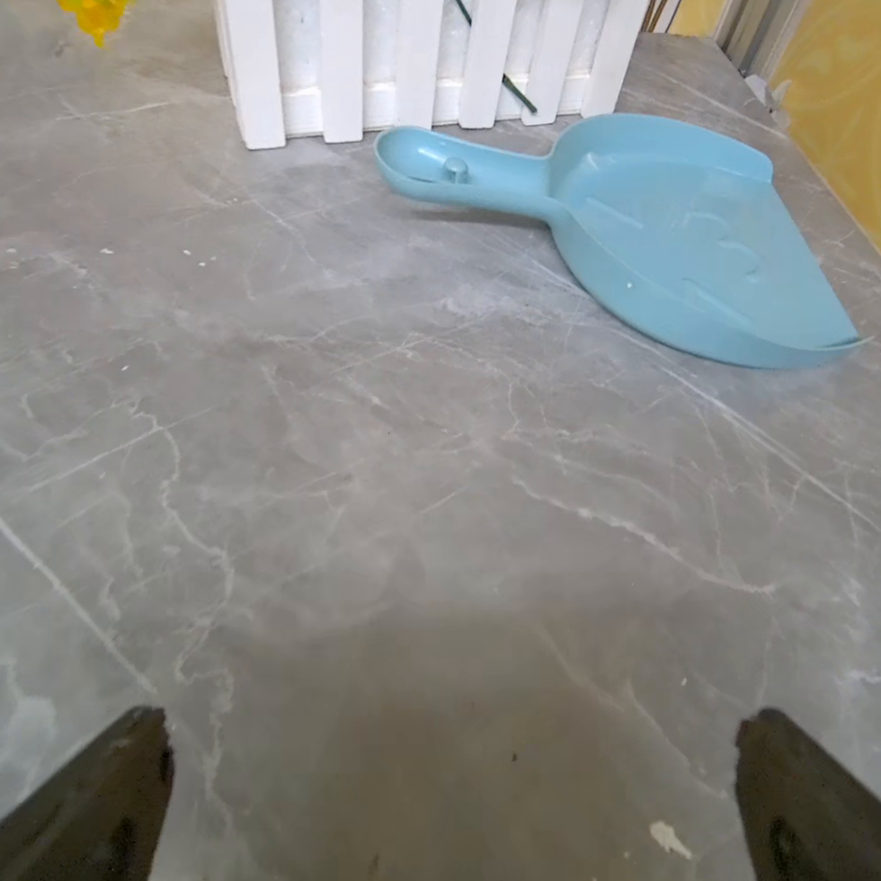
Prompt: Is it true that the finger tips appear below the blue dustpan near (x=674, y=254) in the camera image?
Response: Yes.

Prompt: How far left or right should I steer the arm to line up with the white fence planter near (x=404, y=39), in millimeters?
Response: left 20

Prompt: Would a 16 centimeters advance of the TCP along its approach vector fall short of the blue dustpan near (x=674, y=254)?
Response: Yes.

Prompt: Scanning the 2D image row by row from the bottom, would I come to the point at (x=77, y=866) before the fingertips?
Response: Yes.

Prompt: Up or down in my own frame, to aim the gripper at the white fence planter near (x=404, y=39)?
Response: up

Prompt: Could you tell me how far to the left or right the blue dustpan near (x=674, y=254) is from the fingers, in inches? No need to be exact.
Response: right 4

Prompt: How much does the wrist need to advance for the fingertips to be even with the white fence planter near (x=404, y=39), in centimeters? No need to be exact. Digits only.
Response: 25

